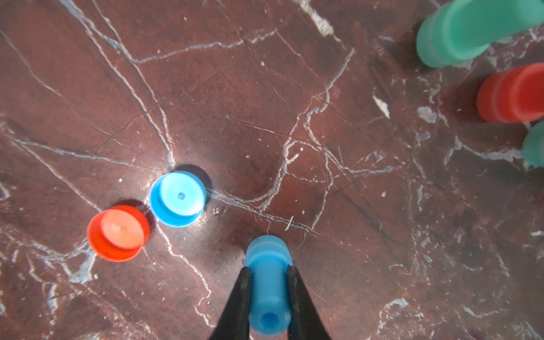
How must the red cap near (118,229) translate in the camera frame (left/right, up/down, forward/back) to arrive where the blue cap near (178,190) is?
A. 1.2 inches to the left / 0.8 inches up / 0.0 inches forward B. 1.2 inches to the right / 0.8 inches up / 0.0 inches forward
B
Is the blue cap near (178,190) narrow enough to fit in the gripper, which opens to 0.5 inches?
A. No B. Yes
A
